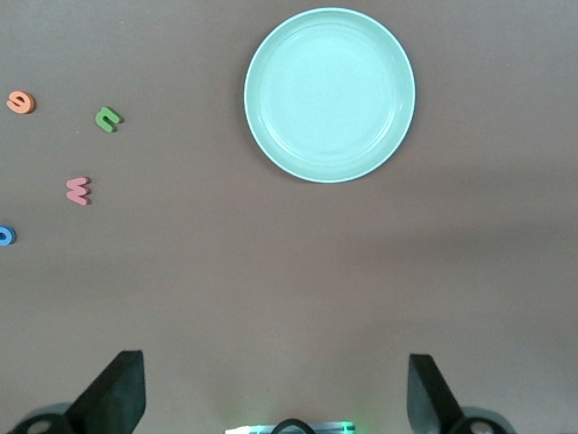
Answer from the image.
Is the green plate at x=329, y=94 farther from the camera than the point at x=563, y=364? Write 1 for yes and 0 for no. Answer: 0
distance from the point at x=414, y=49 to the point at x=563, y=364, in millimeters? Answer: 513
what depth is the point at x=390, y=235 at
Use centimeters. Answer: 59.3
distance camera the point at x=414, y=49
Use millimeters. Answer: 519
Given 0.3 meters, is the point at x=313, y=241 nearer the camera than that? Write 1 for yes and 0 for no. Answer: 0
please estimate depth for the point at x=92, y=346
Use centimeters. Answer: 64.7
